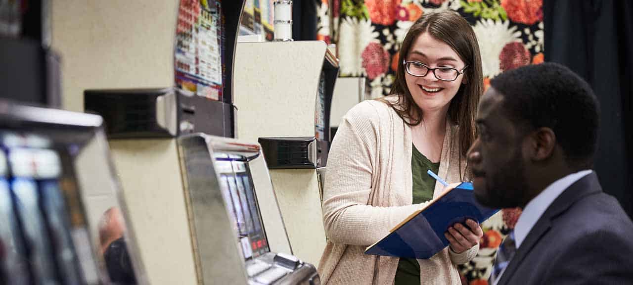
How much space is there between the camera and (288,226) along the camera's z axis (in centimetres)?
257

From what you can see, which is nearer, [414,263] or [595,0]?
[414,263]

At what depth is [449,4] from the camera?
4.27 m

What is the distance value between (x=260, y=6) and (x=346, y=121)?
150 centimetres

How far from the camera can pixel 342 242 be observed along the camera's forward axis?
1879 millimetres

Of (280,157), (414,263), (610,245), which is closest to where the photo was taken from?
(610,245)

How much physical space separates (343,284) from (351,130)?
0.42 m

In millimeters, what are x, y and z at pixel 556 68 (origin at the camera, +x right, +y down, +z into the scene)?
(417, -129, 1211)

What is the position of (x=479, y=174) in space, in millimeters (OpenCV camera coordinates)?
(299, 59, 1278)

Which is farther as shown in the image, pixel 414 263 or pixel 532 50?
pixel 532 50

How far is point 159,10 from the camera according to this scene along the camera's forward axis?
1249 millimetres

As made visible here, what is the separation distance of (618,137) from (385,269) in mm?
2916

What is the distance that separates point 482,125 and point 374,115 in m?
0.67

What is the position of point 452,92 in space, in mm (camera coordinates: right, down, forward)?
(385, -141, 1978)

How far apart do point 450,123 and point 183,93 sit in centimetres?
102

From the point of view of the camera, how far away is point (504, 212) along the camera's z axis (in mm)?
4301

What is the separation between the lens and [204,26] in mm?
1538

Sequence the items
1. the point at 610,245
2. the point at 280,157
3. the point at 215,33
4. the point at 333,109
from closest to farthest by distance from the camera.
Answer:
1. the point at 610,245
2. the point at 215,33
3. the point at 280,157
4. the point at 333,109

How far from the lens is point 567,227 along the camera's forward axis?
1164 millimetres

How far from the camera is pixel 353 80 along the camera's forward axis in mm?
3912

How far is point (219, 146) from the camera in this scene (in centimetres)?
137

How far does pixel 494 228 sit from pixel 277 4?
2.23 metres
